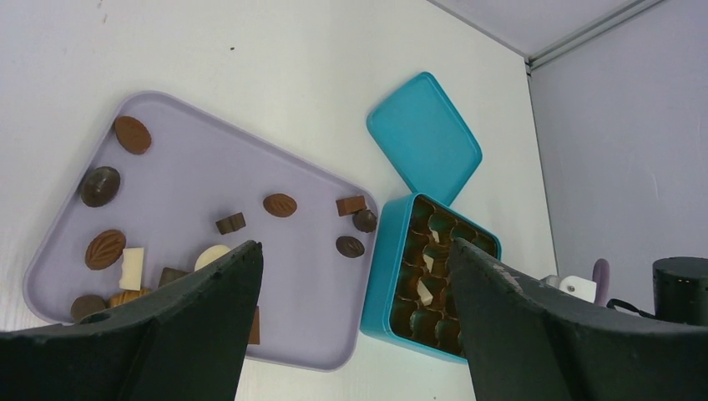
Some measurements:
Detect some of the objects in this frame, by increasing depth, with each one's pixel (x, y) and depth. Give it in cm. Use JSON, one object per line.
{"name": "brown oval chocolate", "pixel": [107, 247], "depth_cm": 29.7}
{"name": "round dark chocolate", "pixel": [100, 185], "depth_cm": 29.8}
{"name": "rectangular white chocolate", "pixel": [133, 258], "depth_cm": 30.2}
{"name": "brown oval chocolate", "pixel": [131, 134], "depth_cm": 32.4}
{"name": "brown square chocolate", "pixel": [235, 222], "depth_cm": 35.5}
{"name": "gray tray", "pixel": [204, 181], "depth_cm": 36.4}
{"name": "brown oval chocolate", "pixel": [280, 205], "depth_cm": 39.2}
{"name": "teal box", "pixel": [409, 303], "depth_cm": 42.9}
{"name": "brown oval chocolate", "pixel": [349, 246], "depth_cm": 43.4}
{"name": "brown square chocolate", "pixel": [350, 205], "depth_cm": 44.3}
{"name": "round dark chocolate", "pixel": [365, 220], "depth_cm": 44.4}
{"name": "rectangular white chocolate", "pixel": [425, 295], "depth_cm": 45.9}
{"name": "teal lid", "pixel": [417, 127], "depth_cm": 56.3}

